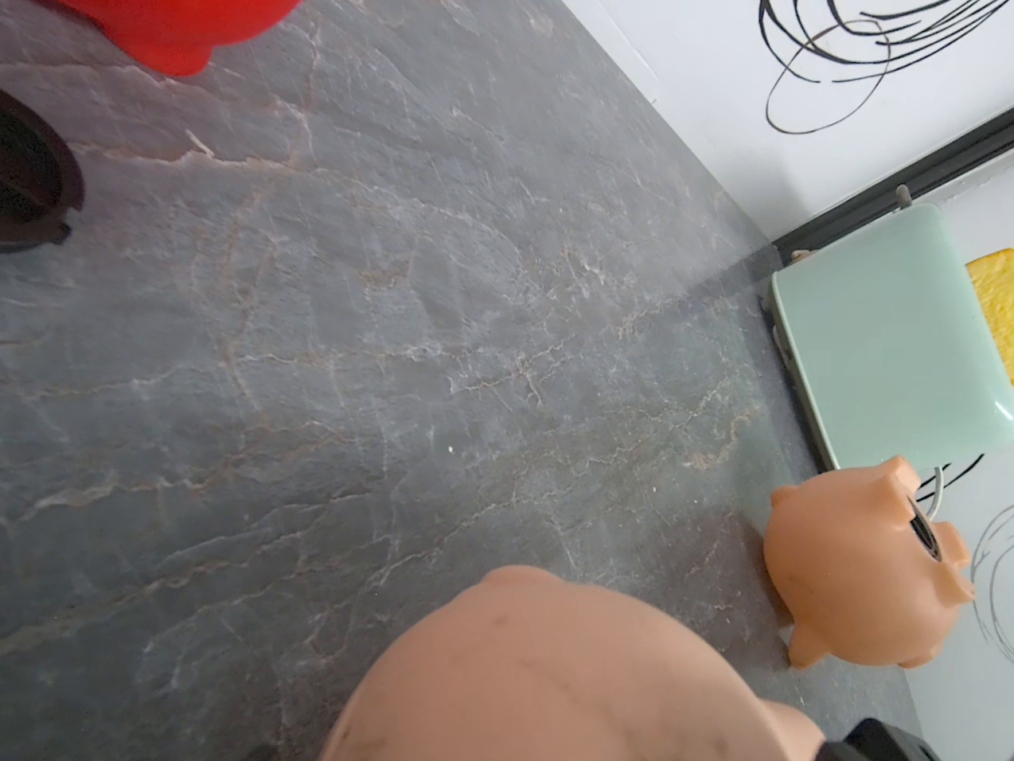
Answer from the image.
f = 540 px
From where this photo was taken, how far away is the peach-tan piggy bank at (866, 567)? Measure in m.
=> Estimated at 0.307 m.
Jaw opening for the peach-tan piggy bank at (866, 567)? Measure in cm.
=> Around 11.5 cm across.
